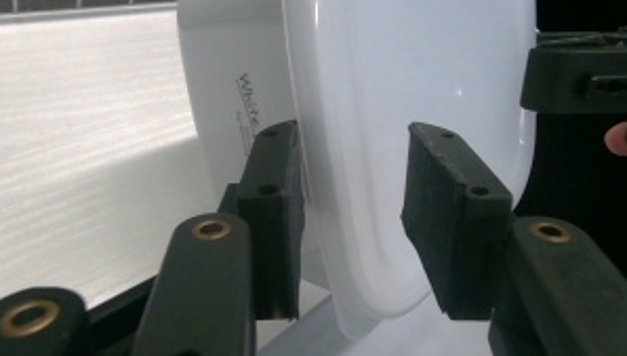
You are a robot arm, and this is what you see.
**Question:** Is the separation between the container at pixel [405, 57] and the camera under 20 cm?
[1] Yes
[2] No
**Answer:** 1

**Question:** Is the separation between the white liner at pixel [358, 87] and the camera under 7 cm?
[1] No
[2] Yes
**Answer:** 1

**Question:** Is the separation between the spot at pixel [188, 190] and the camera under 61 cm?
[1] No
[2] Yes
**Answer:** 2

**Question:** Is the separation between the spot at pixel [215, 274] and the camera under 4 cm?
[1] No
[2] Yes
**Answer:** 1

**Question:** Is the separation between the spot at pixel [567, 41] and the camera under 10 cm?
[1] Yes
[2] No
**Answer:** 2

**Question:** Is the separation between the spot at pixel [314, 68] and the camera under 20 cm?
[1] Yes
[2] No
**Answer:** 1

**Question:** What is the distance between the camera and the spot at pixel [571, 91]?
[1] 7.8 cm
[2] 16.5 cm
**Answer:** 2

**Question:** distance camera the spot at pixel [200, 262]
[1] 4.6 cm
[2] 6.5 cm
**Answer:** 2

